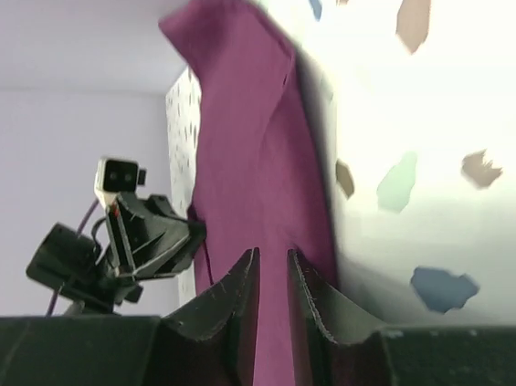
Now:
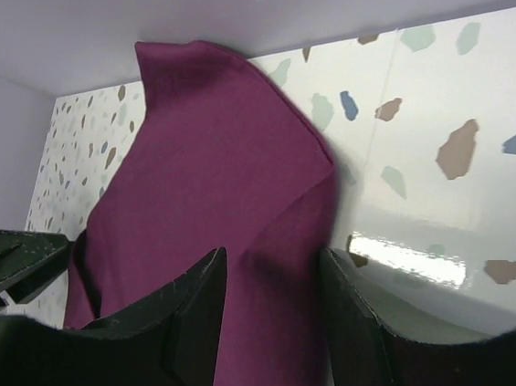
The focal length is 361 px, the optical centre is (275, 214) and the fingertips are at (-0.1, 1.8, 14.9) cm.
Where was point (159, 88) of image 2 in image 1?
[196, 58]
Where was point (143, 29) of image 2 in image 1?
[160, 5]
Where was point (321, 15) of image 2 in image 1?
out of view
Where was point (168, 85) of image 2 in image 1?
[197, 51]
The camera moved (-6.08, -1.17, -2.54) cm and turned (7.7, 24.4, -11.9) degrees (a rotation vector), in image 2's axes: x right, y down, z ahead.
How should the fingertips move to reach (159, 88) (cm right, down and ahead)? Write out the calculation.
Same point in image 1: (196, 58)
Lens distortion: small
Corrected for the turn = (196, 58) rotated by (-7.7, -24.4, 11.9) degrees = (55, 59)
Shift in x = 55 - 159 = -104 px
Pixels from centre = 55 - 275 = -220 px
Depth = (focal length * move right - pixels from centre * move ahead) / shift = (361 * (-6.08) - (-220) * (-2.54)) / (-104) = (-2194.88 - 558.8) / (-104) = -2753.68 / (-104) = 26.5 cm
Right of the camera = (x - centre x) * depth / focal length = (159 - 275) * 26.5 / 361 = -8.5 cm
Down from the camera = (y - centre y) * depth / focal length = (88 - 214) * 26.5 / 361 = -9.2 cm
Offset = (right, down, depth) - fingertips = (-8.5, -9.2, 26.5) - (-0.1, 1.8, 14.9) = (-8.4, -11.0, 11.6) cm
Between the fingers? no
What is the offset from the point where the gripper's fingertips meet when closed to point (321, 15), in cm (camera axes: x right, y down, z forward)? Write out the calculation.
Same point in image 1: out of view, so can't triangulate
Depth ~ 15.5 cm
Right of the camera ~ 2.0 cm
Down from the camera ~ -8.7 cm
Offset = (right, down, depth) - fingertips = (2.0, -8.7, 15.5) - (-0.1, 1.8, 14.9) = (2.1, -10.5, 0.6) cm
Between the fingers? no
